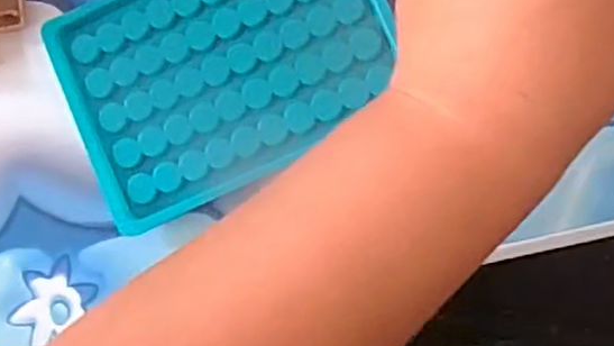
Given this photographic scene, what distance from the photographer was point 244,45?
0.956 ft

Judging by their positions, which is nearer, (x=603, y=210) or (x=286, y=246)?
(x=286, y=246)

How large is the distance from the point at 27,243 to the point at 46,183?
0.026m

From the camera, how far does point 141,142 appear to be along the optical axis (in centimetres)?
29.3

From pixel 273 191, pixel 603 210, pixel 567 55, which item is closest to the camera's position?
pixel 567 55

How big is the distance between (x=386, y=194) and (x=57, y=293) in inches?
6.76

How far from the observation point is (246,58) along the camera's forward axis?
0.955 feet

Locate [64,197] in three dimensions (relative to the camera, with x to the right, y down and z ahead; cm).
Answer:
(-10.0, 1.0, 29.8)

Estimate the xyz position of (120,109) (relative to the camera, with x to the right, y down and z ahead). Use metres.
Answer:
(-0.076, -0.026, 0.294)

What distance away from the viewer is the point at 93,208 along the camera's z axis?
294mm

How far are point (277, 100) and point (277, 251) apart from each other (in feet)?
0.345

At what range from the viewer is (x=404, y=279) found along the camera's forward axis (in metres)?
0.196

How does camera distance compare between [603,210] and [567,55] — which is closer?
[567,55]

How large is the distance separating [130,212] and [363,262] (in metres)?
0.130

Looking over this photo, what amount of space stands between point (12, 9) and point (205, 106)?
0.312 ft

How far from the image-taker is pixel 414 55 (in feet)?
0.664

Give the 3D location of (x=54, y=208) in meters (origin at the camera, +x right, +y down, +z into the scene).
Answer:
(-0.105, 0.015, 0.300)

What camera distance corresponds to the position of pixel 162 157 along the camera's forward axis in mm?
292

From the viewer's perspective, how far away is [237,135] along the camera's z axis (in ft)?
0.952

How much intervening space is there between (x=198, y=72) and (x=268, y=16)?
0.036m

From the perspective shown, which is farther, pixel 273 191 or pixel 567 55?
pixel 273 191

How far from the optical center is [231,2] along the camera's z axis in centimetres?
29.2

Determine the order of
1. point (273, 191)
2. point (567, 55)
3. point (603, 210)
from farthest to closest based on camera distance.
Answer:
point (603, 210) > point (273, 191) > point (567, 55)
